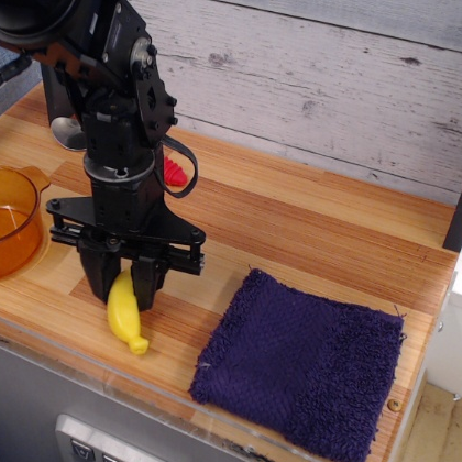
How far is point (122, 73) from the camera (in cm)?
31.0
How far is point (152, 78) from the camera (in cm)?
33.7
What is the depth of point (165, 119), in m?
0.368
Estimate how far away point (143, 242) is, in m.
0.417
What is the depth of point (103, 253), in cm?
41.7
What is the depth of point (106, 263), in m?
0.430
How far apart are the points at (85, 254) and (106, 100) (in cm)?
10.5
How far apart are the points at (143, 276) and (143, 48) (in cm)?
14.6
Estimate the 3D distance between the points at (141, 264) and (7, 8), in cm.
19.1
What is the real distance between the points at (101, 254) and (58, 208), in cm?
3.9
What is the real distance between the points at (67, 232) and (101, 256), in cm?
2.7
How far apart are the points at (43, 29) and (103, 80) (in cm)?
6.7
